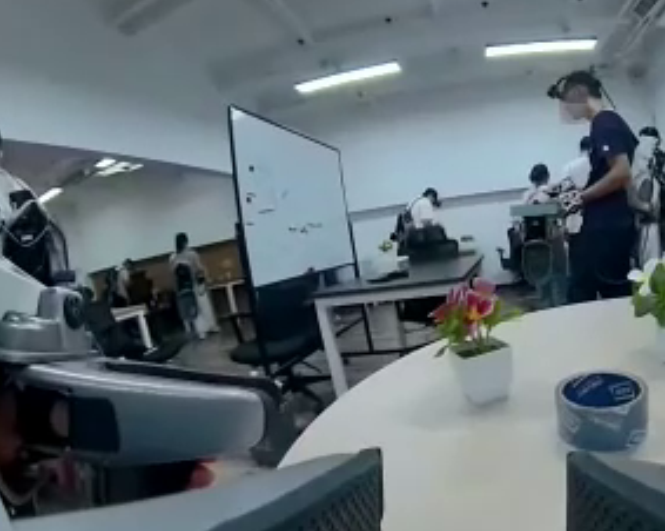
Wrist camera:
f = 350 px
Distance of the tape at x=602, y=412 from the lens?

0.8 ft

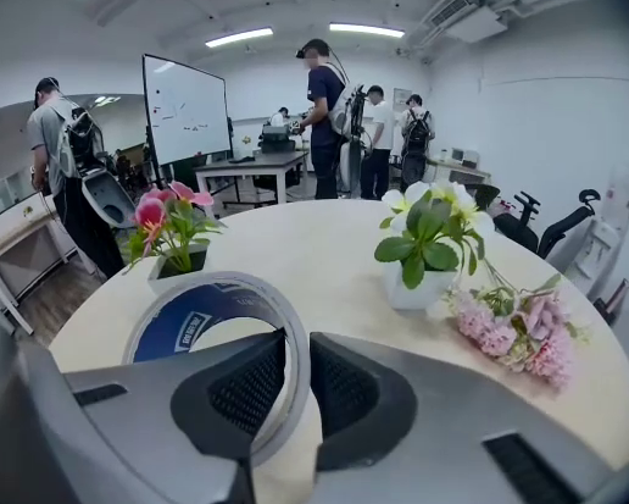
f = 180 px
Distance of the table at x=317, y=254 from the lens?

1.1 ft

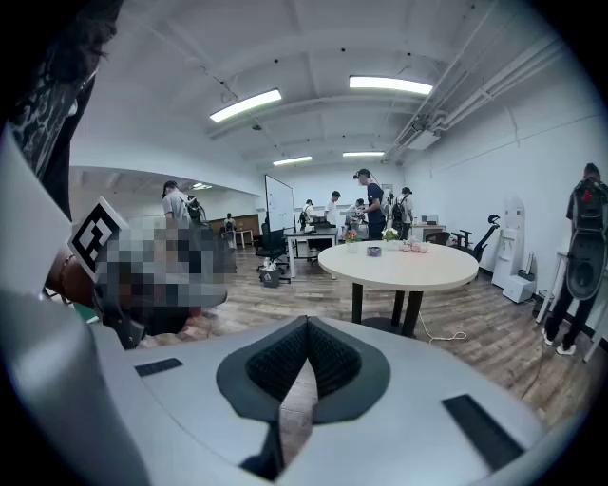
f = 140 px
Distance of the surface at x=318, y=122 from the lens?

10.1 ft

